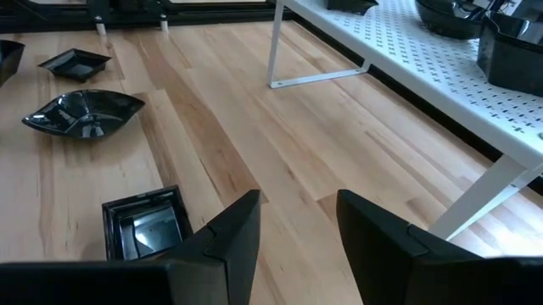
Q1. How far across, left or right, is the dish at x=510, y=54 from the jaws in centimetres?
A1. 16.4 to the right

Q2. Please estimate how far the dish at x=510, y=54 lies ahead of the gripper tips along its pointing axis. Report lengths in centimetres.
A2. 12.0

Q3. How far left/right must the TCP travel to sit in line with the square black plate at x=146, y=219 in centimetres?
A3. 12.2 to the left

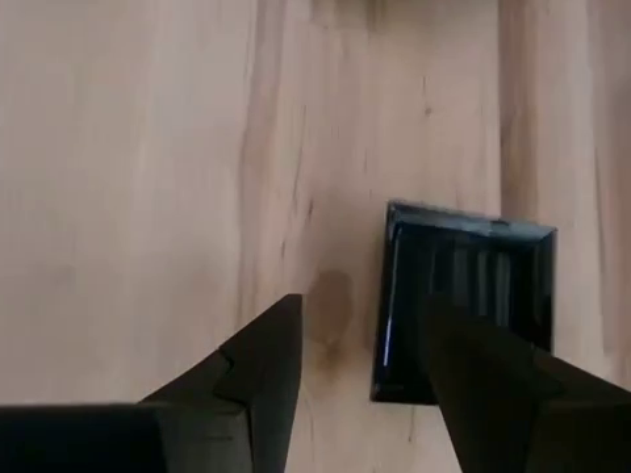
Q4. How far across, left or right, is the square black plate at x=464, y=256 from the jaws in centimetres?
A4. 3.6 to the right

Q5. Please estimate how far the square black plate lies ahead of the gripper tips along its pointing axis. Report lengths in centimetres.
A5. 3.7

